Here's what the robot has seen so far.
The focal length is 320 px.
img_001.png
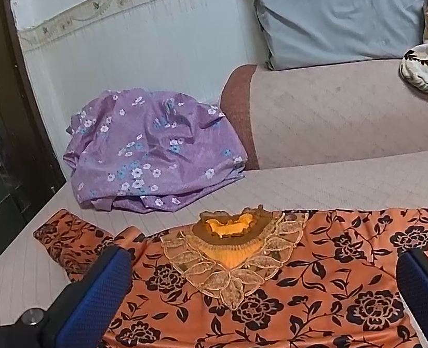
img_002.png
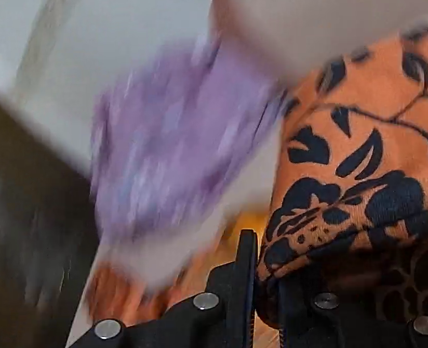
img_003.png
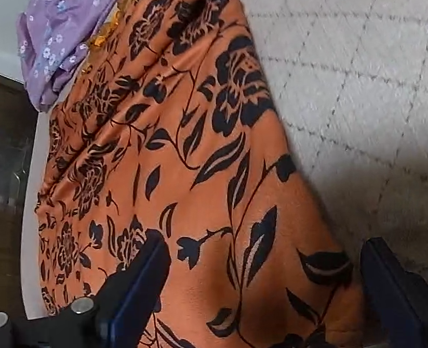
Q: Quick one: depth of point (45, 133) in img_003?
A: 762 millimeters
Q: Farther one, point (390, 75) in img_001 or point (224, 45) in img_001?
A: point (224, 45) in img_001
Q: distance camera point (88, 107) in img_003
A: 382 millimeters
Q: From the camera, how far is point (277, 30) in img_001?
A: 828 millimeters
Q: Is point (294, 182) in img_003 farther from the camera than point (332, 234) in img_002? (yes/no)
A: yes
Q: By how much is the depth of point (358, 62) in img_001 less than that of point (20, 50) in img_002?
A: 192 millimeters
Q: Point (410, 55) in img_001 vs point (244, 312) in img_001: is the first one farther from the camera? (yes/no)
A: yes
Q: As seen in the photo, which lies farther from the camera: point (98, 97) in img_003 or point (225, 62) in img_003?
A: point (98, 97) in img_003
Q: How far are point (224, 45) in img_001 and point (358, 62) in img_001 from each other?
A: 448 millimeters
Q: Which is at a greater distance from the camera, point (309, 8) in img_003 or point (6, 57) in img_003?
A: point (6, 57) in img_003
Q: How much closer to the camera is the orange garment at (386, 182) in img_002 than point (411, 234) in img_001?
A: 381 millimeters
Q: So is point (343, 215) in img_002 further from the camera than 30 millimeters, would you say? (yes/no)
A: yes
